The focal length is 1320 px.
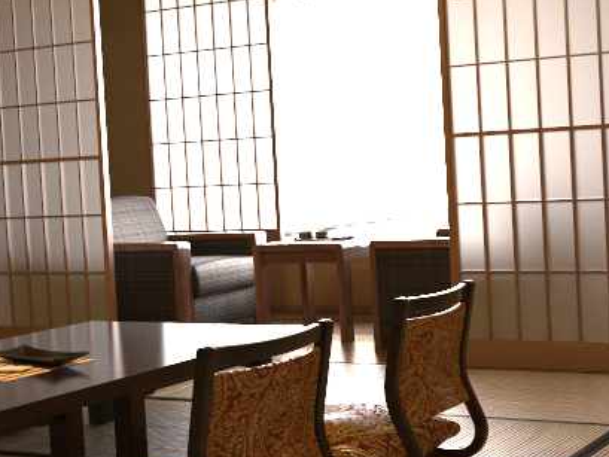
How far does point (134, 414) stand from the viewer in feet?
12.8

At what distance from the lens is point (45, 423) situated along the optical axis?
3590 mm

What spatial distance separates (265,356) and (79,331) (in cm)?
195

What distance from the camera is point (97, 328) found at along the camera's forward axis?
484cm

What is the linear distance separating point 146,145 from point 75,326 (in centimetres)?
381

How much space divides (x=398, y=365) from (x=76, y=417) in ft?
2.96

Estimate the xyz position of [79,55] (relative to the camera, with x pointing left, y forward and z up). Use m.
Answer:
(1.79, 10.44, 1.37)

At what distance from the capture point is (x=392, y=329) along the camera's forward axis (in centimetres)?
359

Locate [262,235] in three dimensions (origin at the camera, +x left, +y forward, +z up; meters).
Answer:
(0.24, 7.60, -0.04)

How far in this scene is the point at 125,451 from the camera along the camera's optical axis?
3.89 m

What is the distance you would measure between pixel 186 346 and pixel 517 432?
1.12 metres

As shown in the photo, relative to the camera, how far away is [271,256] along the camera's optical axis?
6.86m

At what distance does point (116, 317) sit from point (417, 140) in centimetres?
803

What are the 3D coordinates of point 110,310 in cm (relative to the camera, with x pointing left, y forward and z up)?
(99, 672, -42)

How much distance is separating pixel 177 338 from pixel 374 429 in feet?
2.97

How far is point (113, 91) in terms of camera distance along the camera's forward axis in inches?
343

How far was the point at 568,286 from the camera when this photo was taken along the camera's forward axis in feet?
25.9

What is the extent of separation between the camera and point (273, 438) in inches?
120
